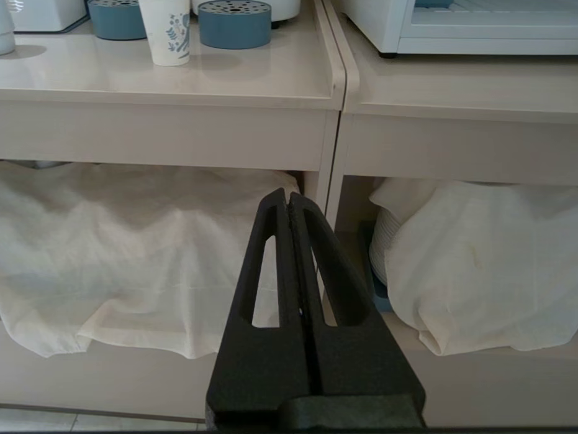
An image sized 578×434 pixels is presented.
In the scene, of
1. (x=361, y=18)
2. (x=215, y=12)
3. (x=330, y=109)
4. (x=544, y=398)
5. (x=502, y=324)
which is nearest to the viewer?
(x=330, y=109)

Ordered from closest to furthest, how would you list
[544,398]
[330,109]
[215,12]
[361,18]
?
1. [330,109]
2. [215,12]
3. [361,18]
4. [544,398]

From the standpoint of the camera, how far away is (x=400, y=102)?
1.612 feet

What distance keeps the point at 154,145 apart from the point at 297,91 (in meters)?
0.198

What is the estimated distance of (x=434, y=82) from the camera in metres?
0.547

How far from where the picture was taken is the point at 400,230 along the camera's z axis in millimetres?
754

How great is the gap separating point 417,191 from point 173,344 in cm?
53.9

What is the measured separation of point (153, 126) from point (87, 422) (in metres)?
0.872

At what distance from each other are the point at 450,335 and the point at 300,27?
637 mm

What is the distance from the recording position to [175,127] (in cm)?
50.5

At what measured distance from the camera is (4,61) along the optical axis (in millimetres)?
546

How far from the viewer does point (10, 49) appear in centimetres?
57.7

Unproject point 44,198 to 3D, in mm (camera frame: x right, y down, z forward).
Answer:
(-498, -39, 785)

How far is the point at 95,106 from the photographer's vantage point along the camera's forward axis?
48.6cm

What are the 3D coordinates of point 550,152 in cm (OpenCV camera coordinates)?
(32.2, -8.0, 52.9)

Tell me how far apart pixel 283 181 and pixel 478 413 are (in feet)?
2.291

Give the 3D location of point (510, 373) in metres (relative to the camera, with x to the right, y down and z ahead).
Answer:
(0.444, 0.317, 0.852)

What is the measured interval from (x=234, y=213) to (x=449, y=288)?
0.433 meters

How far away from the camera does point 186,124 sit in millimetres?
504

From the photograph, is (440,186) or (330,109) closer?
(330,109)

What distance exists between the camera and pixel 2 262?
769 millimetres

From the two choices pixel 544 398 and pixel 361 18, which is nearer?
pixel 361 18

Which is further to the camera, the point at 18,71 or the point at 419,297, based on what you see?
the point at 419,297
